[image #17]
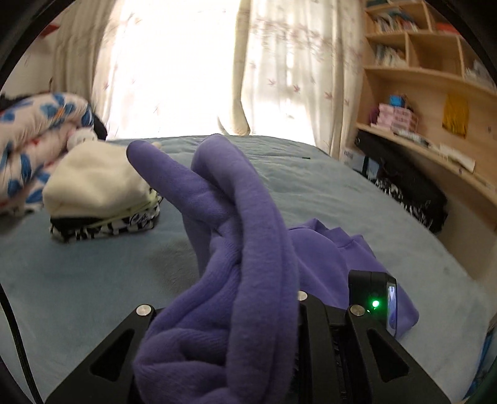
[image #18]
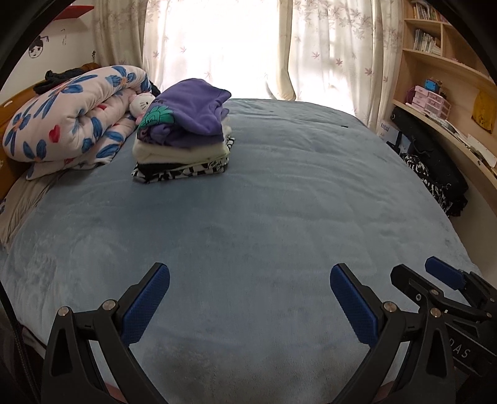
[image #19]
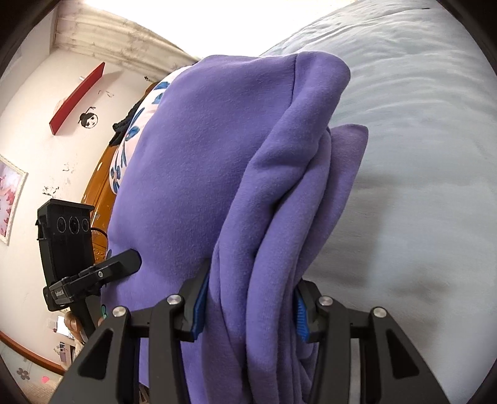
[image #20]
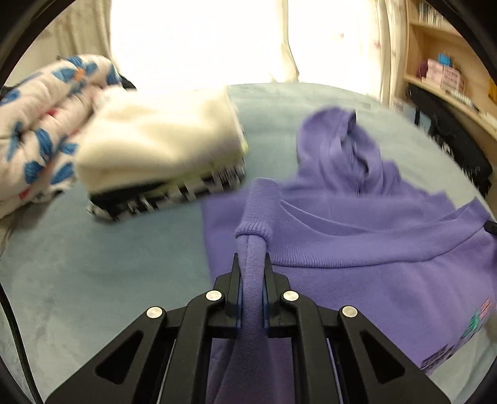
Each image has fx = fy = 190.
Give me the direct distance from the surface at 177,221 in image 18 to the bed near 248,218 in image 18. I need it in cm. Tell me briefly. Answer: I get 18.2 centimetres.
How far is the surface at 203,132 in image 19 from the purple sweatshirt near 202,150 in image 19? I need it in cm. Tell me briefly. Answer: I get 1.4 centimetres.
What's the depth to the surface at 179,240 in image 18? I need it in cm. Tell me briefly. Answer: The camera is 41.7 centimetres from the surface at 179,240 in image 18.
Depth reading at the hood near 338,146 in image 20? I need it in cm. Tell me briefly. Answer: It's 31.7 centimetres away.
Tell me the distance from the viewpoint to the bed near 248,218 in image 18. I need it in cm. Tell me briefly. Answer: 47.7 centimetres or so.
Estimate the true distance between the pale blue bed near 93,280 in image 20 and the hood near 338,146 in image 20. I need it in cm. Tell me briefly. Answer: My estimate is 47.0 centimetres.
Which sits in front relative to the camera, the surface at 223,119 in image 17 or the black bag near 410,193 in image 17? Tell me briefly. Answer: The black bag near 410,193 in image 17, I think.
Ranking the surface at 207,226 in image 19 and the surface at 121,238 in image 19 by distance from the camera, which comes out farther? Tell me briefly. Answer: That's the surface at 121,238 in image 19.
